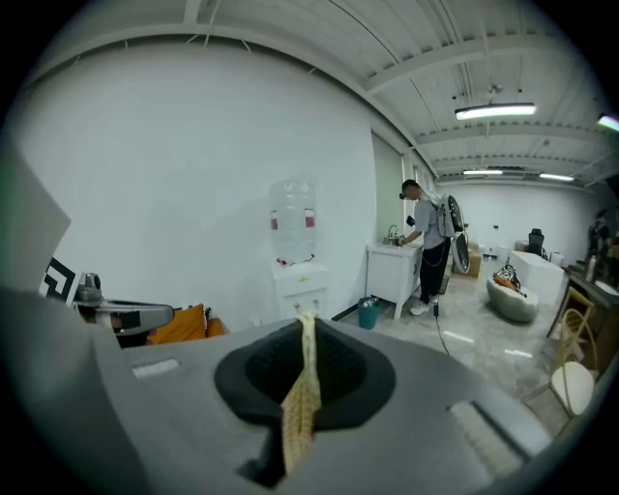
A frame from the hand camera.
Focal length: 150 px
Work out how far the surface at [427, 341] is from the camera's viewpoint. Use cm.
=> 98.6 cm
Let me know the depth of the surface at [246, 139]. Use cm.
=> 79.2 cm
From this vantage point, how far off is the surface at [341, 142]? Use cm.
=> 126.5 cm
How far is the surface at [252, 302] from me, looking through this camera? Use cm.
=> 94.8 cm
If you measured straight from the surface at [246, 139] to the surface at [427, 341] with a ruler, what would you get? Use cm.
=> 220.2 cm
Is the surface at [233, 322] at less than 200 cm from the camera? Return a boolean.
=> true
